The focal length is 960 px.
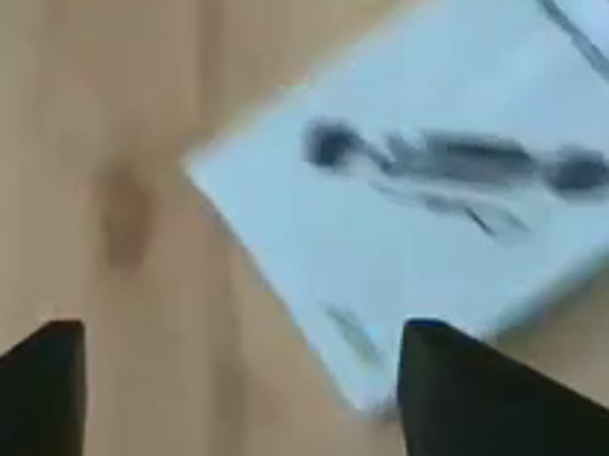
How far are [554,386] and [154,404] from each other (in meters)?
0.200

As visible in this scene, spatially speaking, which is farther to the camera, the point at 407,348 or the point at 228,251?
the point at 228,251

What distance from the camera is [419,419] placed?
0.101 meters

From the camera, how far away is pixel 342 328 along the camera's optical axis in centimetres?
25.8

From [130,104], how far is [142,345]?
76 millimetres

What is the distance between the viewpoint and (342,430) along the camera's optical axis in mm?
267

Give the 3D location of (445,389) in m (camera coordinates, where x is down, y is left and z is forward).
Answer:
(0.015, -0.013, 0.093)

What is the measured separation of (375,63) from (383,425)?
10.0cm

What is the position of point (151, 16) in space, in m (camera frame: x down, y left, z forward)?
(-0.068, 0.050, 0.302)

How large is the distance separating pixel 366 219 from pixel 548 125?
5.4cm

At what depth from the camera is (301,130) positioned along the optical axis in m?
0.271

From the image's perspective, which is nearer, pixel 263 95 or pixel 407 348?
pixel 407 348

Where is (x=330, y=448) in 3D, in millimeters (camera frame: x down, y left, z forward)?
(60, -6, 266)

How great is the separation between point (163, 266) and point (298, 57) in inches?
2.98

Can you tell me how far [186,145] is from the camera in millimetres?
291

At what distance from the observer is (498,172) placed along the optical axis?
0.261 metres

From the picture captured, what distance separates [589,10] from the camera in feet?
0.876

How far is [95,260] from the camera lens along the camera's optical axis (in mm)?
287

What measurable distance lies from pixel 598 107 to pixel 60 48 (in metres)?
0.164

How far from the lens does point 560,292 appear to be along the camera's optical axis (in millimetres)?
263
